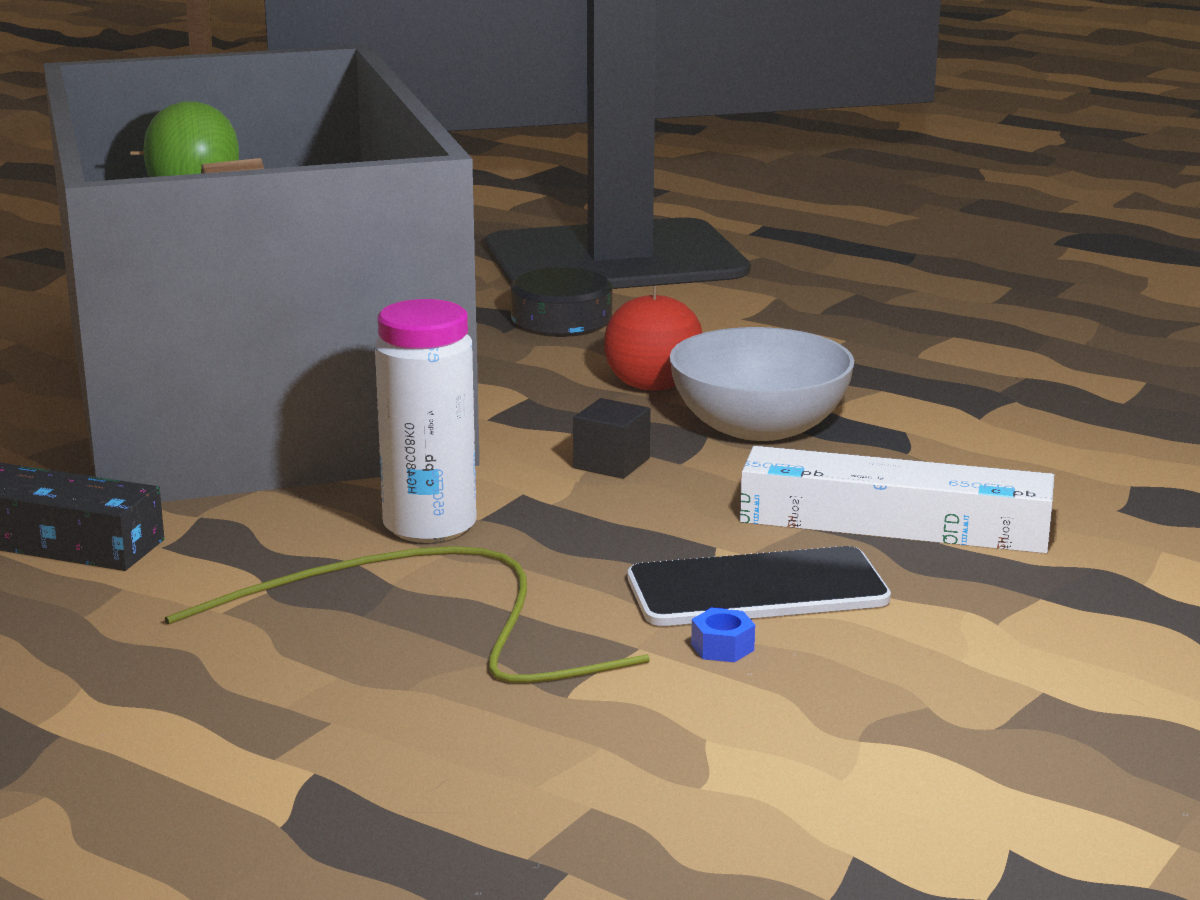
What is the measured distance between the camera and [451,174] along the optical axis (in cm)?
131.2

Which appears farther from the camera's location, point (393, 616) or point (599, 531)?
point (599, 531)

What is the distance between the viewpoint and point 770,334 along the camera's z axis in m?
1.50

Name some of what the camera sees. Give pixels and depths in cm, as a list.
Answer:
- jar (426, 420): 124.4 cm
- cube (611, 438): 136.9 cm

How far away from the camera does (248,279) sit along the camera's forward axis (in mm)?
1300

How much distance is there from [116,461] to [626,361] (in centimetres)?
39.1

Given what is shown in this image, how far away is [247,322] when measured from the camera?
131.1cm

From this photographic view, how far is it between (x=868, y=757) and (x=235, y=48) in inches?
74.81

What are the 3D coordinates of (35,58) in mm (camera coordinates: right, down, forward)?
(-745, -517, 2634)

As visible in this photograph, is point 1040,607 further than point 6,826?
Yes

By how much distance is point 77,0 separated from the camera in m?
3.02

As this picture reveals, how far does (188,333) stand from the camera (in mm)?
1302

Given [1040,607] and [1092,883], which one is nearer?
[1092,883]

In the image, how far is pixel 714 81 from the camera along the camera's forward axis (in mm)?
1790

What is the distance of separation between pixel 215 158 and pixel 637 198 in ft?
1.35

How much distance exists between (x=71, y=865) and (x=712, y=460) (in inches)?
23.31

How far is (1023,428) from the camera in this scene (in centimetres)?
146.2

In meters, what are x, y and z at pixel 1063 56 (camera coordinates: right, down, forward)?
(0.616, -0.523, 2.655)
